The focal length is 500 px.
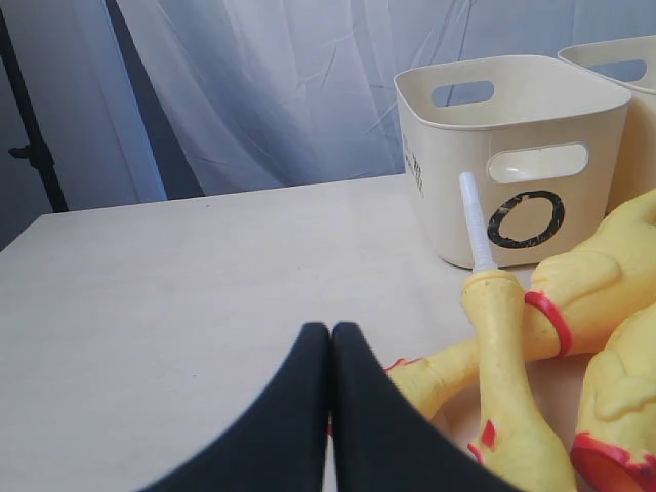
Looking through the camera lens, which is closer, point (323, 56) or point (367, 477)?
point (367, 477)

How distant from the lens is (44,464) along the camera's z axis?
0.341 meters

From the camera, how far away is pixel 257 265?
1.735 feet

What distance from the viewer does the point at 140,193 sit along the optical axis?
1146mm

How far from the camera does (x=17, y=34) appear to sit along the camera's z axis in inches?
38.35

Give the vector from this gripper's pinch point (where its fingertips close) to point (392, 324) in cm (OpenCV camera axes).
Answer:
(5.3, 5.3, 30.2)

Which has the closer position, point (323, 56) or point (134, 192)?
point (323, 56)

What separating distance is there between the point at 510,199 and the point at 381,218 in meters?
0.193

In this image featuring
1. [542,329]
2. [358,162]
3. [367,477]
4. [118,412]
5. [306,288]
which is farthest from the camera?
[358,162]

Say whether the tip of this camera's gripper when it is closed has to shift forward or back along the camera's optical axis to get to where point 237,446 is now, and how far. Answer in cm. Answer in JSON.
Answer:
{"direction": "back", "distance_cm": 5.1}

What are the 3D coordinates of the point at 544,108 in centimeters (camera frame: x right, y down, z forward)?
(24.2, -12.7, 56.2)

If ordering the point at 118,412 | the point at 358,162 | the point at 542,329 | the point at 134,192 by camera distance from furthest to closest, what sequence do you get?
the point at 134,192
the point at 358,162
the point at 118,412
the point at 542,329

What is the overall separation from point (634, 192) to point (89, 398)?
1.623ft

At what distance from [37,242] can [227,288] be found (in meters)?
0.306

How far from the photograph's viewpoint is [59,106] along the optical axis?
1.053 metres

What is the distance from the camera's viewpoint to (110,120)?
3.471 ft

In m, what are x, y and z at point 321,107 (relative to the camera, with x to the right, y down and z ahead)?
(-0.008, -0.188, 0.818)

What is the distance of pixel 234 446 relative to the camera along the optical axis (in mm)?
69

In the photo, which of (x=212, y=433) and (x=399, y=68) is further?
(x=399, y=68)

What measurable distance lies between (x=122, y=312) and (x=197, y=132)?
0.531 metres

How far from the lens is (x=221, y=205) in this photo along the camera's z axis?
0.675 metres

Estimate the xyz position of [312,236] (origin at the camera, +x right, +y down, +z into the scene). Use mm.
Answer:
(-16, 15, 570)

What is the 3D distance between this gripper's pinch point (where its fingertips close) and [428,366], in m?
0.224

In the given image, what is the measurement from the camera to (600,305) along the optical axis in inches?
13.05

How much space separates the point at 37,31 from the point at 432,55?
0.750 metres

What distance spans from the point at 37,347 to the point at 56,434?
117mm

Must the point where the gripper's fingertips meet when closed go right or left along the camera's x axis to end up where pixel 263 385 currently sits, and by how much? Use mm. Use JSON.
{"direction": "left", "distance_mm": 48}
